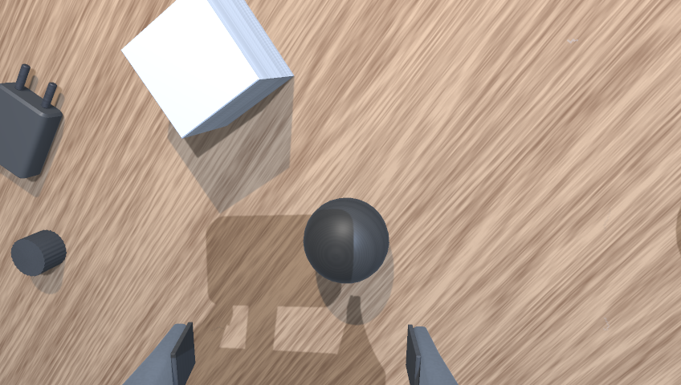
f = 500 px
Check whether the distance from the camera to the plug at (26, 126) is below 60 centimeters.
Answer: Yes
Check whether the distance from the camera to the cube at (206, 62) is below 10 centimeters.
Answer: No
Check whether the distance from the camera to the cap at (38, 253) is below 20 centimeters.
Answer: No
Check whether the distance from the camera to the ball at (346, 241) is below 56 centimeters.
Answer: Yes
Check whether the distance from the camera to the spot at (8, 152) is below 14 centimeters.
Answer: No
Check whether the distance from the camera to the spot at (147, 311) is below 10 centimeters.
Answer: No
